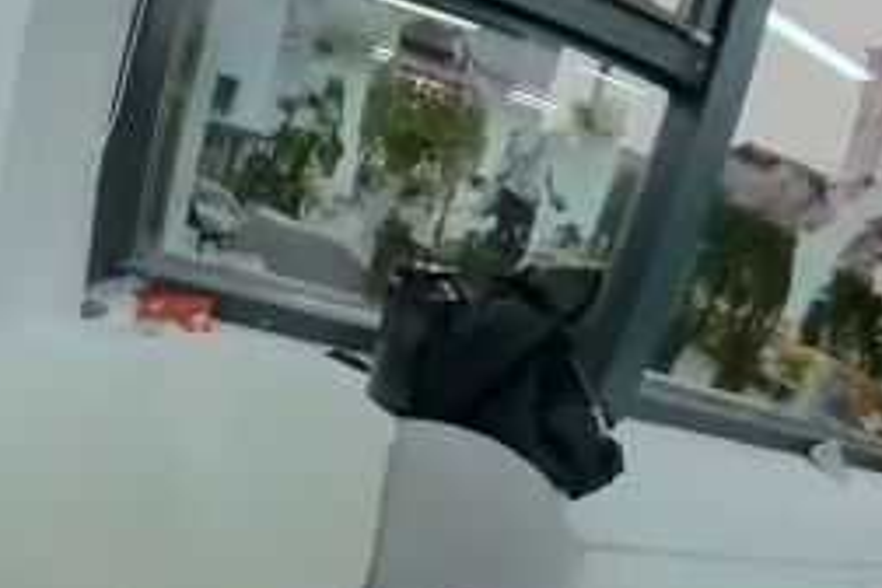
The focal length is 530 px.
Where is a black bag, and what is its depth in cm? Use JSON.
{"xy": [495, 376], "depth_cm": 60.8}
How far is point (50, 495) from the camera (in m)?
0.32
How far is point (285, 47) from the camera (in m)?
0.80
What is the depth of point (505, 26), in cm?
82.1
